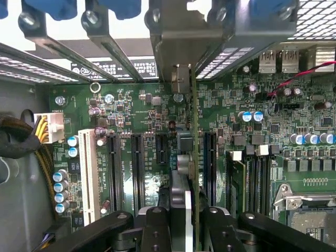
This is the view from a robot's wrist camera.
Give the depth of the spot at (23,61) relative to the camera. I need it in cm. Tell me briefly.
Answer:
9.7 centimeters from the camera.
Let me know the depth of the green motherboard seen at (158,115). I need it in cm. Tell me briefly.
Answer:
That's 17.6 centimeters.
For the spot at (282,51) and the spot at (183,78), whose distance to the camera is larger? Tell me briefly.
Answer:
It would be the spot at (282,51).
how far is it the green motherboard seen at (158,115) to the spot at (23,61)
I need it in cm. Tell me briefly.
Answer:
approx 10.2 centimeters
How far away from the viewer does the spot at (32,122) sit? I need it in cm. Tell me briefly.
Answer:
Estimated at 16.5 centimeters.
